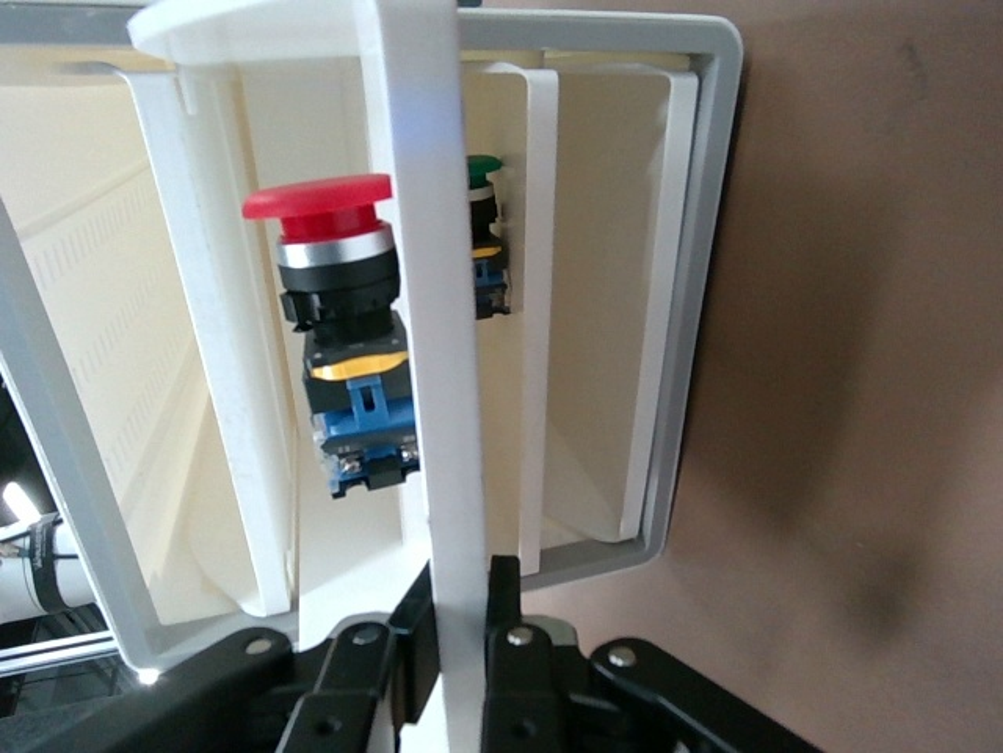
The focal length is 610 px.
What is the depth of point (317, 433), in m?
0.149
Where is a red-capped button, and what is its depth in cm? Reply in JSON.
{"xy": [333, 207], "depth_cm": 13.6}
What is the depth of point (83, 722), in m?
0.095
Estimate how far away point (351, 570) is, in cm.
33.0
